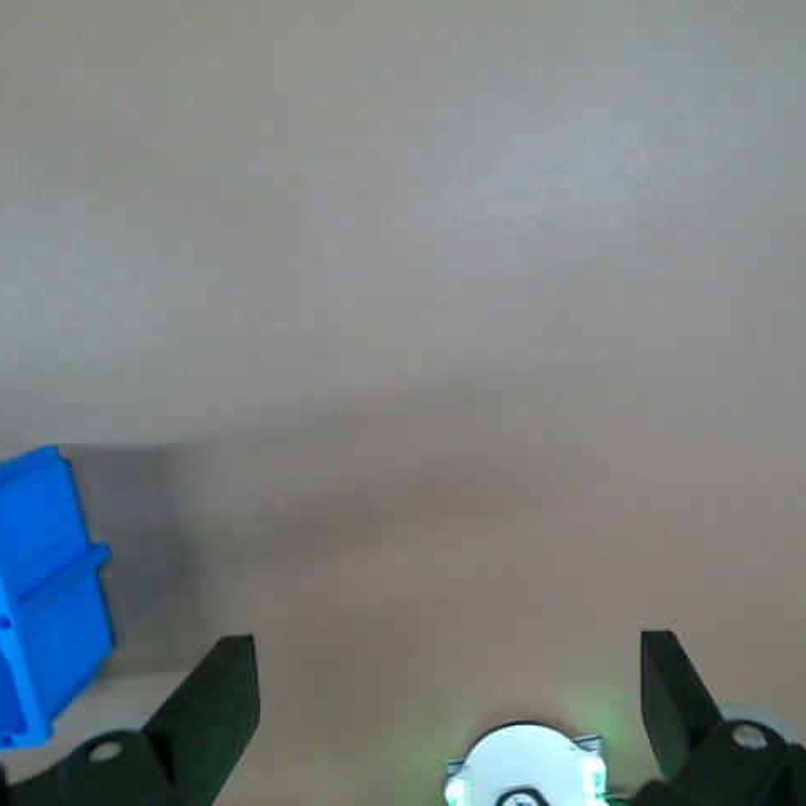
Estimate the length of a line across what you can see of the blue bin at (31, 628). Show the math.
Real size ≈ 27.0 cm
Edge pixels: (31, 454), (31, 744)
Apparent size = 744 − 454 = 290 px
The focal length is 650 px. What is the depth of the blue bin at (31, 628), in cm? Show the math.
Distance = focal length × real size ÷ apparent size = 650 × 27.0 ÷ 290 = 60.5 cm
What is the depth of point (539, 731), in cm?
74.8
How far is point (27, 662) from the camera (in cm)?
57.3
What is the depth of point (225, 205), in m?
0.634
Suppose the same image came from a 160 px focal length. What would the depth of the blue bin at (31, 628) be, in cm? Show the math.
Distance = focal length × real size ÷ apparent size = 160 × 27.0 ÷ 290 = 14.9 cm
